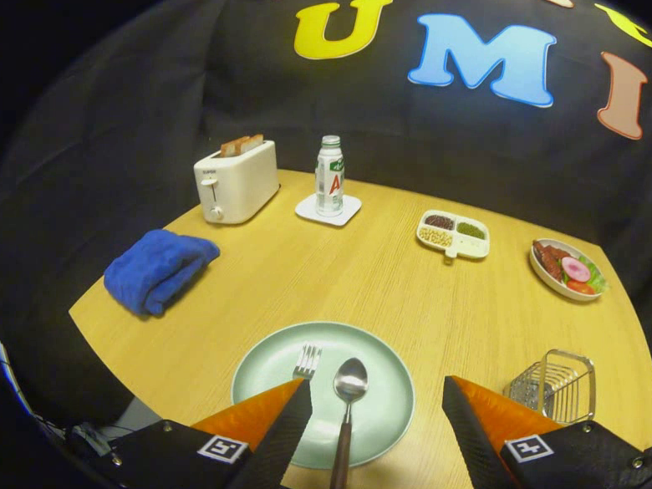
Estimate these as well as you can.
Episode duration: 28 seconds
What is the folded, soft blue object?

A blue towel or cloth

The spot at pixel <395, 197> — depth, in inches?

~28.1 in

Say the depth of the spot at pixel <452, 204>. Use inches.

~27.0 in

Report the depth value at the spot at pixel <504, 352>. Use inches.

~11.0 in

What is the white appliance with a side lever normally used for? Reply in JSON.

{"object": "toaster", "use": "toasting bread"}

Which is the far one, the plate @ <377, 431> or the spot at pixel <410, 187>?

The spot at pixel <410, 187>

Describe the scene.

A light wooden table is set in front of a black backdrop with colorful letters. On it are a toaster with bread, a blue cloth, a bottle on a white coaster, a divided dish of food, a bowl of food, a wire rack and a green plate with a fork and spoon. Two orange and black gripper fingers reach in from the bottom.

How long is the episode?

28 seconds

